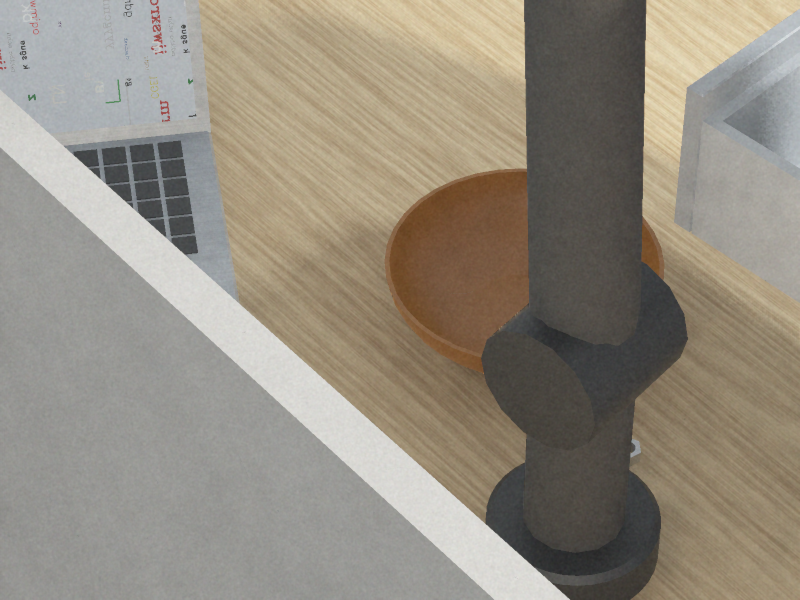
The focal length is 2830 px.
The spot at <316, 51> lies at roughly 2.0 m from the camera.
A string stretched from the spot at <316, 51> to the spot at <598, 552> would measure 0.5 m.
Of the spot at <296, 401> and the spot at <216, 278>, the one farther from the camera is the spot at <216, 278>.
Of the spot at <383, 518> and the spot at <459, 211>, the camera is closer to the spot at <383, 518>.
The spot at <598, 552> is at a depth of 1.6 m.
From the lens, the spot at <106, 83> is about 1.9 m away.
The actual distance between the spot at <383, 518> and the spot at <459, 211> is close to 0.8 m.
